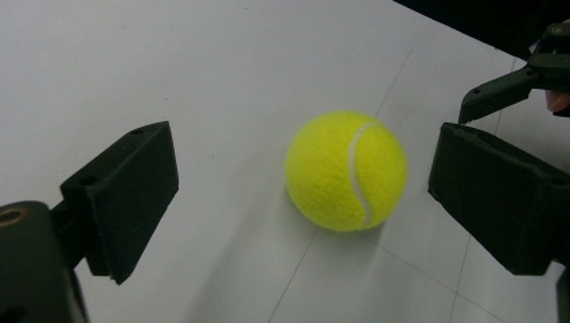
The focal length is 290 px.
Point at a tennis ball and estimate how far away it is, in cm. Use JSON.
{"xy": [344, 160], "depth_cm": 13.5}
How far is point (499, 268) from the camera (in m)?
0.190
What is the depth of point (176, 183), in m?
0.097
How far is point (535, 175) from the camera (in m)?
0.062
